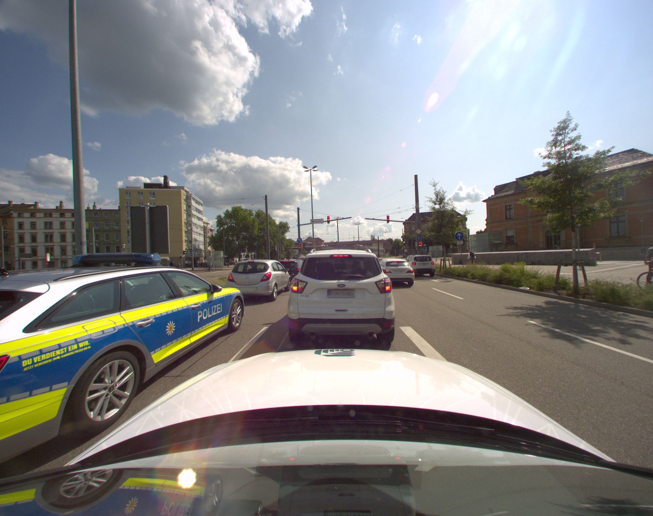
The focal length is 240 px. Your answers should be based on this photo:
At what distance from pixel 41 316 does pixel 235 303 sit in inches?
125

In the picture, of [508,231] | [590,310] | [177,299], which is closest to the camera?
[177,299]

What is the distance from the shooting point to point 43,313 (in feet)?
6.31

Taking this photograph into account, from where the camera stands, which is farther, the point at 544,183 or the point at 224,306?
the point at 544,183

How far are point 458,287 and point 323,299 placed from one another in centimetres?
1003

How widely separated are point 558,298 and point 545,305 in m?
1.67

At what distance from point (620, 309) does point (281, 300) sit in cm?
969

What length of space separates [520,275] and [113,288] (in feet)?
44.1

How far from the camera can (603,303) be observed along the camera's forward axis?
689 centimetres

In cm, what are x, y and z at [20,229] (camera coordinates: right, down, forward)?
(-8043, -680, 6324)

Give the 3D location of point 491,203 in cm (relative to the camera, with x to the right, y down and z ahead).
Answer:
(2935, -960, 4466)

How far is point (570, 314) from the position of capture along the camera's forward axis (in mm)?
6102

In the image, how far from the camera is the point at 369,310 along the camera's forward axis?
11.8 feet

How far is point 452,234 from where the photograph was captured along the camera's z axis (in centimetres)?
1944

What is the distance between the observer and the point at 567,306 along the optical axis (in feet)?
23.1

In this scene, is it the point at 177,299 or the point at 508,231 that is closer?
the point at 177,299

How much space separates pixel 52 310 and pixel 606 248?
132 ft

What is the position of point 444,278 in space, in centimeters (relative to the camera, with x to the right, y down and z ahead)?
(759, 146, 1639)

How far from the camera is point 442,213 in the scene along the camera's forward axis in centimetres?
1998

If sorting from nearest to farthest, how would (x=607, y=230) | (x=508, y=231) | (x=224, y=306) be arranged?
(x=224, y=306), (x=607, y=230), (x=508, y=231)

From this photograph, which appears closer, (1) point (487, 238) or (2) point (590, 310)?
(2) point (590, 310)

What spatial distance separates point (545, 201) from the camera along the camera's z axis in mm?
9093

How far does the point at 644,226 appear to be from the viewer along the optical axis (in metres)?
28.7
